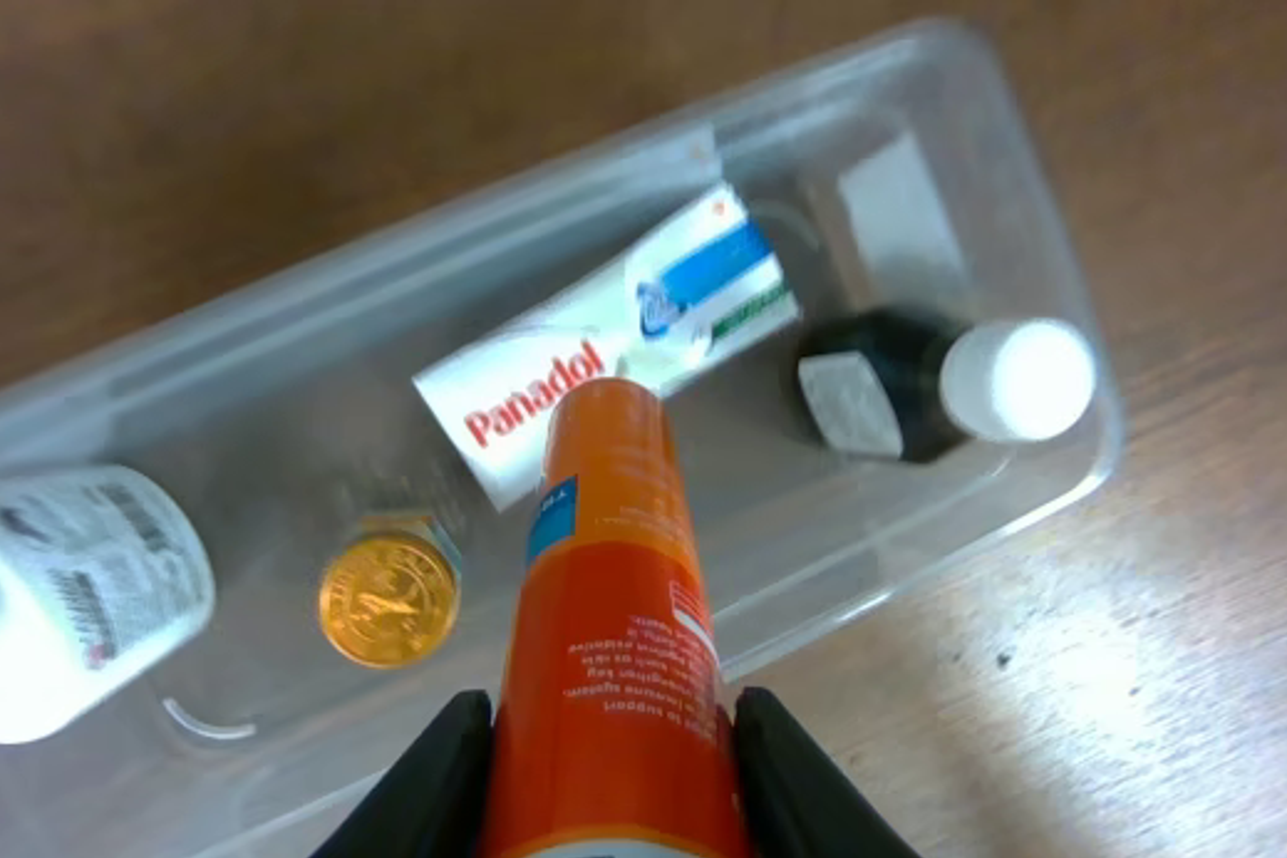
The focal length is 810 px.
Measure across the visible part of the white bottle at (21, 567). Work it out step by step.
Actual span ~ 6.8 cm
Edge pixels: (21, 474), (21, 742)
Span in the image = 742 - 474 = 268 px
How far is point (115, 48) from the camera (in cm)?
26.9
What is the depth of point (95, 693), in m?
0.202
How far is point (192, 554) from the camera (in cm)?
26.2
